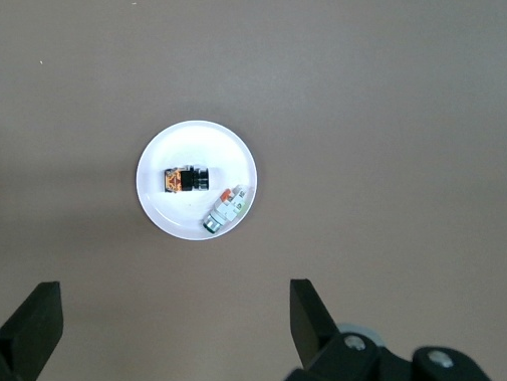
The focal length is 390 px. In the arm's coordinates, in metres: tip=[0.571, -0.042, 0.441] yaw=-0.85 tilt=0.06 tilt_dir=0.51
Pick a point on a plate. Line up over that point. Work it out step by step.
Plate: pixel (200, 144)
Where the gripper would land: (188, 169)
Error right in the picture ≈ 0.019 m
Error up in the picture ≈ 0.035 m
Picture right, in the arm's axes = (cos(yaw), sin(yaw)) = (cos(-0.85), sin(-0.85)) = (0.660, -0.751)
Picture up, in the arm's axes = (-sin(yaw), cos(yaw)) = (0.751, 0.660)
Move = error right · picture right + error up · picture up = 0.019 · (0.660, -0.751) + 0.035 · (0.751, 0.660) = (0.039, 0.009) m
Target = tip + move = (0.571, -0.042) + (0.039, 0.009) = (0.610, -0.033) m
Distance to move = √(0.039² + 0.009²) = 0.040 m
Lined up already (within 0.02 m)? 0.040 ≥ 0.02, so no
